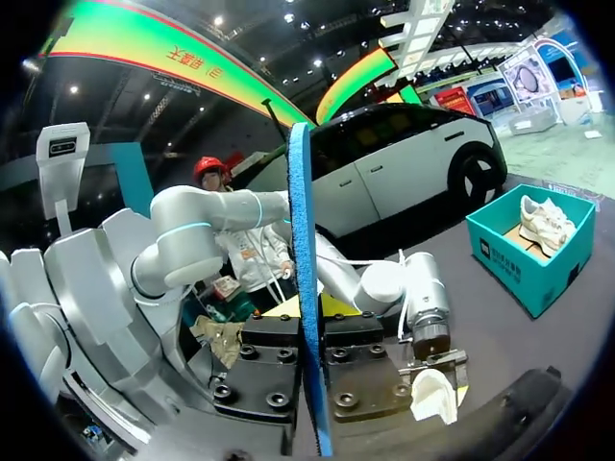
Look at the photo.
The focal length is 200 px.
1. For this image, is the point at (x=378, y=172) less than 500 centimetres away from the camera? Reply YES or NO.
YES
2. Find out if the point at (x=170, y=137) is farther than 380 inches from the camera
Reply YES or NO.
NO
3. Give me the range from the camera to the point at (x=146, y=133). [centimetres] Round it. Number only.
370
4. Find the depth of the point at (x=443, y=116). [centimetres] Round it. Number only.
202
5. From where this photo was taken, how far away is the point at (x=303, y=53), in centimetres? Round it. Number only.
453
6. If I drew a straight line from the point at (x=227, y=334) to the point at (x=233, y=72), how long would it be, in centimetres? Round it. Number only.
614
